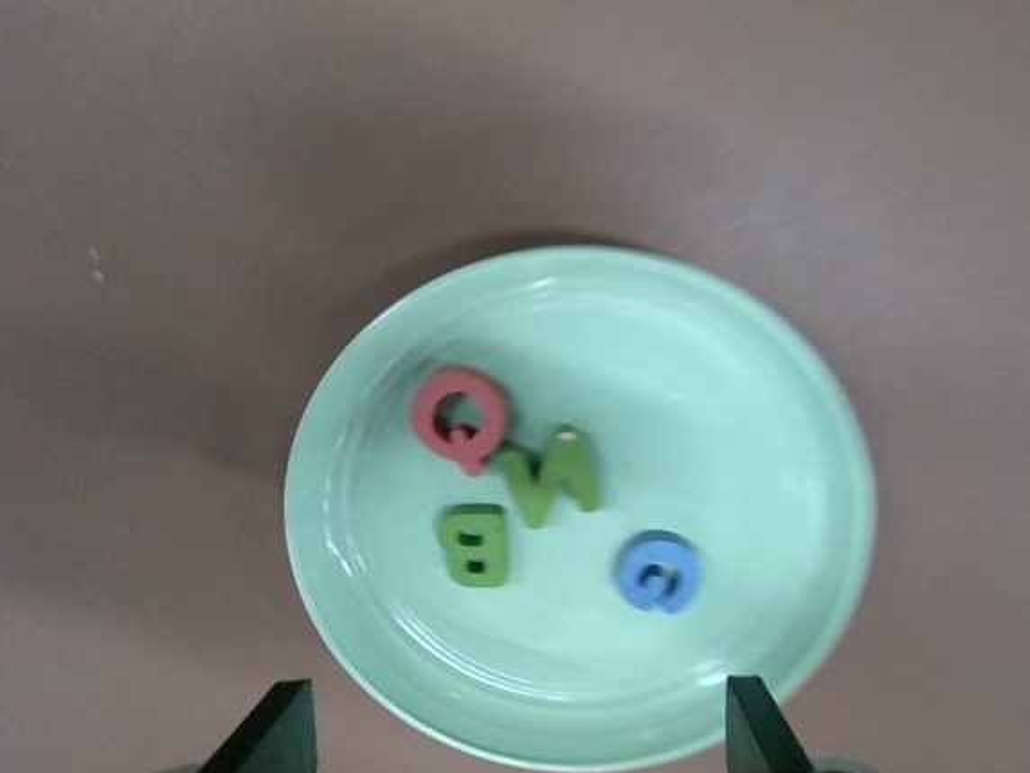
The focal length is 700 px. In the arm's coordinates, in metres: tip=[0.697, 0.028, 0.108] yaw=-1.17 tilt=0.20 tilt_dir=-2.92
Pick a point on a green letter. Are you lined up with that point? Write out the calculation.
Green letter: at (568, 467)
Spot straight below the gripper: (542, 520)
Offset right in the picture ≈ 0.010 m
Offset up in the picture ≈ 0.020 m
Picture right, in the arm's axes = (cos(yaw), sin(yaw)) = (cos(-1.17), sin(-1.17)) = (0.390, -0.921)
Picture up, in the arm's axes = (-sin(yaw), cos(yaw)) = (0.921, 0.390)
Move = offset right · picture right + offset up · picture up = 0.010 · (0.390, -0.921) + 0.020 · (0.921, 0.390) = (0.022, -0.001) m
Target = tip + move = (0.697, 0.028) + (0.022, -0.001) = (0.719, 0.027) m
Length of the move = √(0.022² + (-0.001)²) = 0.022 m
Lined up (within 0.02 m)? 0.022 ≥ 0.02, so no
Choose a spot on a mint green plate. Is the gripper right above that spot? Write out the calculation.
Mint green plate: at (719, 427)
Spot straight below the gripper: (542, 520)
Offset right in the picture ≈ 0.063 m
Offset up in the picture ≈ 0.033 m
Picture right, in the arm's axes = (cos(yaw), sin(yaw)) = (cos(-1.17), sin(-1.17)) = (0.390, -0.921)
Picture up, in the arm's axes = (-sin(yaw), cos(yaw)) = (0.921, 0.390)
Move = offset right · picture right + offset up · picture up = 0.063 · (0.390, -0.921) + 0.033 · (0.921, 0.390) = (0.055, -0.045) m
Target = tip + move = (0.697, 0.028) + (0.055, -0.045) = (0.752, -0.017) m
Length of the move = √(0.055² + (-0.045)²) = 0.071 m
Lined up (within 0.02 m)? 0.071 ≥ 0.02, so no
